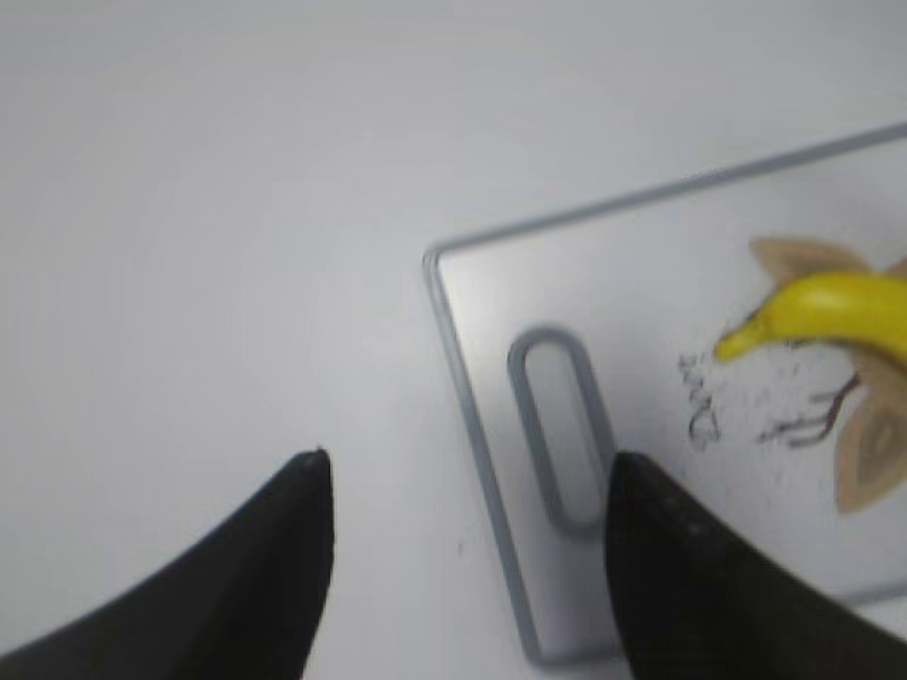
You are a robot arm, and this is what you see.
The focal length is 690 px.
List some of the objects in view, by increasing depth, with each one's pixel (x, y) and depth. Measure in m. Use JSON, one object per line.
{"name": "yellow banana", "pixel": [845, 308], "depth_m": 0.292}
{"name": "white cutting board", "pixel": [648, 285], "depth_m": 0.328}

